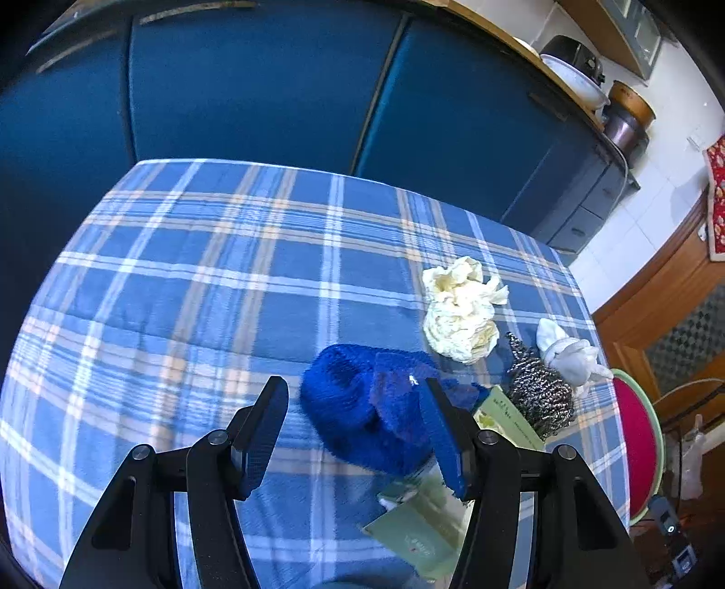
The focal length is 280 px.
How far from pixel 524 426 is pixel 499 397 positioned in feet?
0.08

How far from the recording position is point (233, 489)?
0.195 feet

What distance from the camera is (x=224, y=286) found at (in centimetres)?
16.3

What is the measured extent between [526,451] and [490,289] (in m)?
0.11

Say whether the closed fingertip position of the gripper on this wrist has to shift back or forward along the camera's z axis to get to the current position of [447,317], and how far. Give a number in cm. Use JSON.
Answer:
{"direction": "forward", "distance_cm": 3.0}

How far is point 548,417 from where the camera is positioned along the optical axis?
0.416 ft

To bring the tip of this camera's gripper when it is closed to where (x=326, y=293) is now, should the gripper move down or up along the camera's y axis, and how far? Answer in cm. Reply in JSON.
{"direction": "up", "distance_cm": 4.5}

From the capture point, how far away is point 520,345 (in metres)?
0.17

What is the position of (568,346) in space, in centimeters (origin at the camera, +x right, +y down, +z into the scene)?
(14.2, 2.4, 14.5)

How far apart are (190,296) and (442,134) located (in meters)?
0.49

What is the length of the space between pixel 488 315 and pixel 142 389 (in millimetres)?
205

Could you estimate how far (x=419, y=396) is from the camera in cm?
11.3

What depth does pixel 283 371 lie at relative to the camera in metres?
0.14

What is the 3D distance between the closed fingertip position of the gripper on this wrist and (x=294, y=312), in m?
0.06

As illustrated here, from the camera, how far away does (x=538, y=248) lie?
301 millimetres

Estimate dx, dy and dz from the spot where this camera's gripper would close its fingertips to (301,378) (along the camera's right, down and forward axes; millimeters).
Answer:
(-29, 2, 14)

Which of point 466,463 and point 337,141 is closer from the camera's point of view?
point 466,463

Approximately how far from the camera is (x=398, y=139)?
0.42 meters

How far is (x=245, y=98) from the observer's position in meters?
0.29

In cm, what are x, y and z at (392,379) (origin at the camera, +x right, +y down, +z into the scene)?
(1.6, 3.1, 12.1)

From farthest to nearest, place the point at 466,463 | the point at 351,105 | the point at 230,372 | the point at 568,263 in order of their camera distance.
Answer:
the point at 568,263, the point at 351,105, the point at 230,372, the point at 466,463

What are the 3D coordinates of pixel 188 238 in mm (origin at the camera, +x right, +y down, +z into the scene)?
(-124, -53, 176)

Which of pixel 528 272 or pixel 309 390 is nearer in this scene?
pixel 309 390

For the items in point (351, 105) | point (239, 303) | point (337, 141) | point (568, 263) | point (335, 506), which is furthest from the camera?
point (568, 263)

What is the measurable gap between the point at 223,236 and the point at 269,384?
0.13 meters

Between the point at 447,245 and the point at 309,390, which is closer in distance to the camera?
the point at 309,390

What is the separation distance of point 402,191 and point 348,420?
24.0cm
